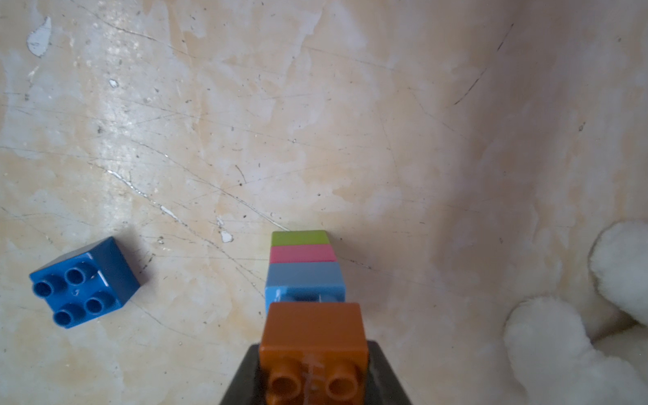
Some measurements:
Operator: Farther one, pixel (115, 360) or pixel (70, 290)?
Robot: pixel (115, 360)
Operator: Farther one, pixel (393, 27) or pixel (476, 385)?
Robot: pixel (476, 385)
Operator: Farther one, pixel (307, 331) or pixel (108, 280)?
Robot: pixel (108, 280)
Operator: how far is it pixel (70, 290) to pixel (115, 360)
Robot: ~60 mm
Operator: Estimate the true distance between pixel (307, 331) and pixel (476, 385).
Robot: ~197 mm
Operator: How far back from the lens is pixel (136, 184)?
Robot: ~140 mm
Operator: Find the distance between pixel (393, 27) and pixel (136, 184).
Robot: ~153 mm
